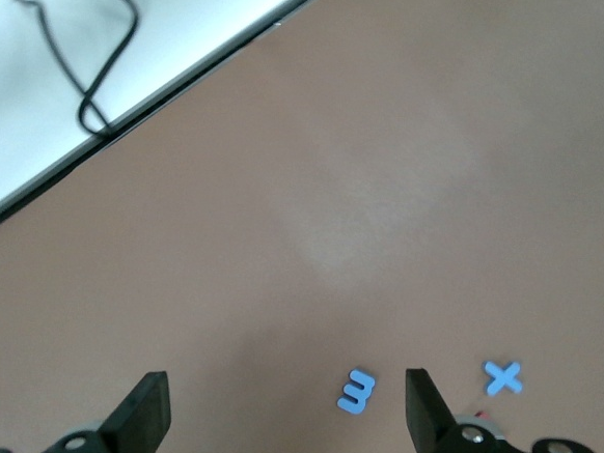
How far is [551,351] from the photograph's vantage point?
363 mm

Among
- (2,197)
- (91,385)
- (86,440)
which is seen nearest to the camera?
(86,440)

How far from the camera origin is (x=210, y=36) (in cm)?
42.9

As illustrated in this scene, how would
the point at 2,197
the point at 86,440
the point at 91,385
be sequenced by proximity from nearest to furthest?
the point at 86,440
the point at 91,385
the point at 2,197

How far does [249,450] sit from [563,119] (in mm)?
442

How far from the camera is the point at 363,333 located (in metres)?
0.38

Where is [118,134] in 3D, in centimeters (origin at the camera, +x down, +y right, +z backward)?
(-9.7, -19.3, -42.9)

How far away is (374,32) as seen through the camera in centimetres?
41.6

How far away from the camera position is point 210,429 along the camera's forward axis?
0.38 m

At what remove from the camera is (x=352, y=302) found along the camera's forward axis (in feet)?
1.26

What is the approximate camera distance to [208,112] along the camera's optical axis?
1.372 feet

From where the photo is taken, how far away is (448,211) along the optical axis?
0.39 m

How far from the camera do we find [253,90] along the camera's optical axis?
418 millimetres

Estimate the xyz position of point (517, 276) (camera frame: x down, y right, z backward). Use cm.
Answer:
(4.8, 20.5, -37.4)

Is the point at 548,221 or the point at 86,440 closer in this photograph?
the point at 86,440

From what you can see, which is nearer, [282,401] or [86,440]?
[86,440]

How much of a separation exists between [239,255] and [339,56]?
0.23 metres

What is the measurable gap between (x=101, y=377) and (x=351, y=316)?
0.25m

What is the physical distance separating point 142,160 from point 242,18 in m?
0.18

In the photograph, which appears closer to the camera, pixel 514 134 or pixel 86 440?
pixel 86 440

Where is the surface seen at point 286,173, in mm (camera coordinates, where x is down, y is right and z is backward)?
(-53, -15, -404)

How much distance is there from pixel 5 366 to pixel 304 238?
0.32 meters

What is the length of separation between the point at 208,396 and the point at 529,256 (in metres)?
0.34
